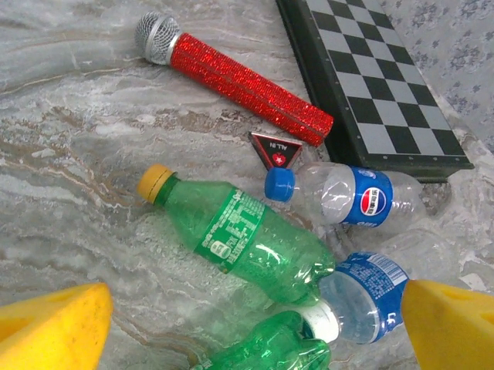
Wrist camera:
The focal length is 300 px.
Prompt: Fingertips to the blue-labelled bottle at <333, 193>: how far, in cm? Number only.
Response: 18.8

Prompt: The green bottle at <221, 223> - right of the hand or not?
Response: no

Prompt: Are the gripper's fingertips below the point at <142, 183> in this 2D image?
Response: yes

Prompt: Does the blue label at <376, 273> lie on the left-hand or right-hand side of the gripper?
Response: right

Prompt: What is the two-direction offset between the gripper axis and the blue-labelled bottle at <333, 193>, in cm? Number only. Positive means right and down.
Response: (6.9, 4.8)

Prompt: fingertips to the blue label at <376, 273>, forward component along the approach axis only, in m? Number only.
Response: 0.112

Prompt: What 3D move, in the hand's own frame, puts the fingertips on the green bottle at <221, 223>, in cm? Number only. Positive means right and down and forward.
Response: (-2.3, 4.4, 11.0)

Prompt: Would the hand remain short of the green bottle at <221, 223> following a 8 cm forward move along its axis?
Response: yes

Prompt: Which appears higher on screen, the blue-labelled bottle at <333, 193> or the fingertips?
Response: the blue-labelled bottle at <333, 193>

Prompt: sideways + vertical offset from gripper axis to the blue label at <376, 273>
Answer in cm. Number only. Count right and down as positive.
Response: (9.4, 8.9)

